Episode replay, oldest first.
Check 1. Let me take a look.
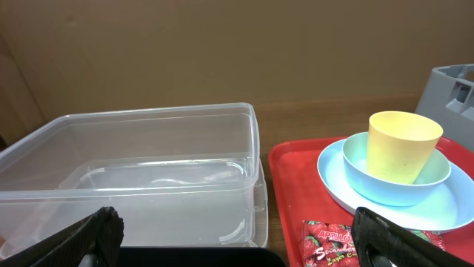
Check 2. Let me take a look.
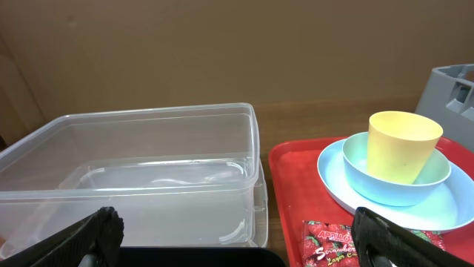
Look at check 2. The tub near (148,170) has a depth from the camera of 39.9 centimetres.
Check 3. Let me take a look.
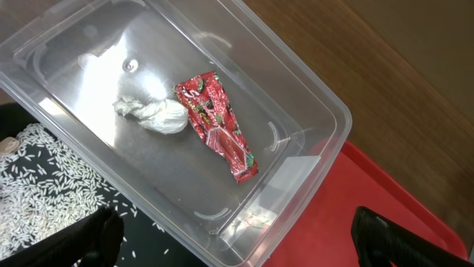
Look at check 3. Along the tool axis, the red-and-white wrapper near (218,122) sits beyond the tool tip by 18.9 centimetres.
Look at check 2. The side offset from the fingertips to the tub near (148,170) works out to 14.8 centimetres left.
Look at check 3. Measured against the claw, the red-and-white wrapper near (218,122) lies left.
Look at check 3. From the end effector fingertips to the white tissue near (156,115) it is 17.9 centimetres.
